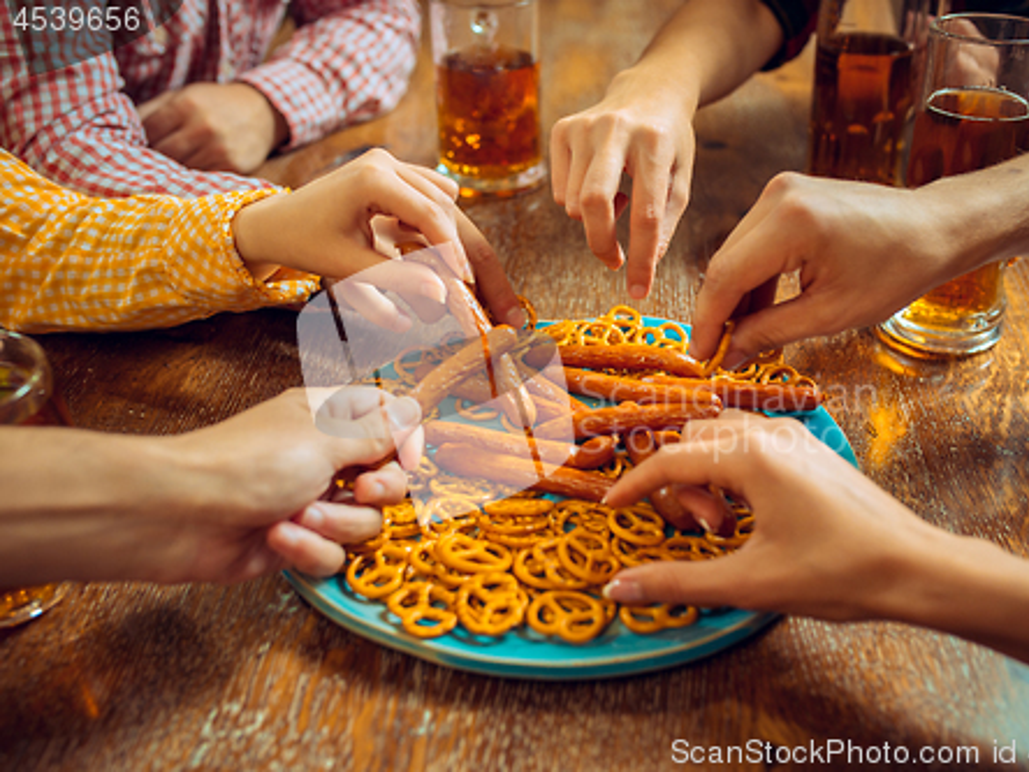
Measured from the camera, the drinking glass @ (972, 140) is 0.612 meters away.
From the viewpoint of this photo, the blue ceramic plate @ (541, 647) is 0.449 meters away.
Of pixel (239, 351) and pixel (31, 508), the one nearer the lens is pixel (31, 508).
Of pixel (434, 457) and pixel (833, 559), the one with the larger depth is pixel (434, 457).
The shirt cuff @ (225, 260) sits 0.621 meters from the camera.
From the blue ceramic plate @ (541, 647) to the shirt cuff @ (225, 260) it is 0.326 meters.
